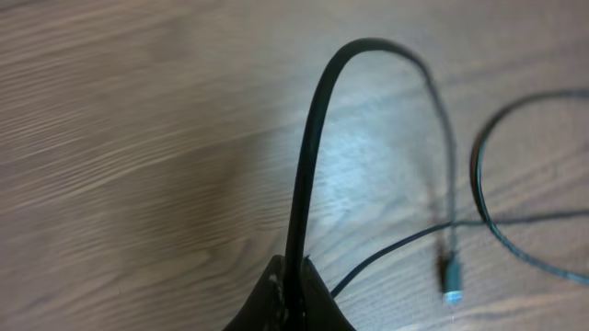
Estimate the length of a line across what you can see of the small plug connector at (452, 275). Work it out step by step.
True span: about 4.8 cm
Edges: (452, 254), (452, 305)
Span in the image = 305 - 254 = 51 px
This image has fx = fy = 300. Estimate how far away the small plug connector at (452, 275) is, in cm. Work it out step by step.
Depth = focal length * true span / span in the image = 300 * 4.8 / 51 = 28.2 cm
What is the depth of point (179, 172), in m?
0.269
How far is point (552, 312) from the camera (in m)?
0.275
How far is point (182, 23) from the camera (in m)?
0.266
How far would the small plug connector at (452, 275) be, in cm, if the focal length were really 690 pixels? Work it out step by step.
Depth = focal length * true span / span in the image = 690 * 4.8 / 51 = 64.9 cm
